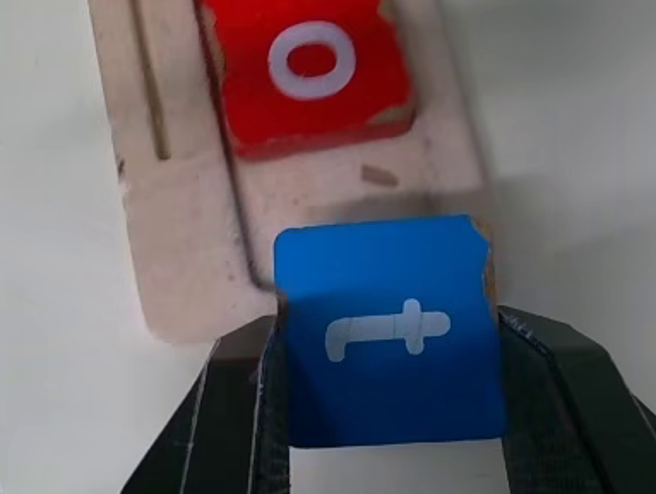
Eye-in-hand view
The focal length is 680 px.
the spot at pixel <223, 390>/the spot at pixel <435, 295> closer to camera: The spot at pixel <223, 390>.
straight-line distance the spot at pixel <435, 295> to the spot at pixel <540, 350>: 1.9 cm.
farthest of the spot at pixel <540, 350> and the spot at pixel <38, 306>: The spot at pixel <38, 306>.
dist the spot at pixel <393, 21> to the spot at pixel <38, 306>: 8.6 cm.
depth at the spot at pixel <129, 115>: 13.1 cm.
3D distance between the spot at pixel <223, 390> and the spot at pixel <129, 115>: 7.6 cm.
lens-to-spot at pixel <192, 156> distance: 12.6 cm.
